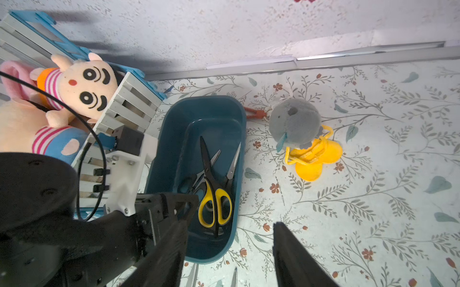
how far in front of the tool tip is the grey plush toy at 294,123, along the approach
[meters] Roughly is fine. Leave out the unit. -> 0.16
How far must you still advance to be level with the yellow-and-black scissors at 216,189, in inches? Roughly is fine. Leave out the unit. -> 6
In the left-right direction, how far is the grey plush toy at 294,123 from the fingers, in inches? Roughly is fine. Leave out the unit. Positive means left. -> -4
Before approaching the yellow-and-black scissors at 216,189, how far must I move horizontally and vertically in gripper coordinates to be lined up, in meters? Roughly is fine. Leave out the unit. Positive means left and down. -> [0.02, 0.11]
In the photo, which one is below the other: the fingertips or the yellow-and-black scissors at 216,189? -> the fingertips
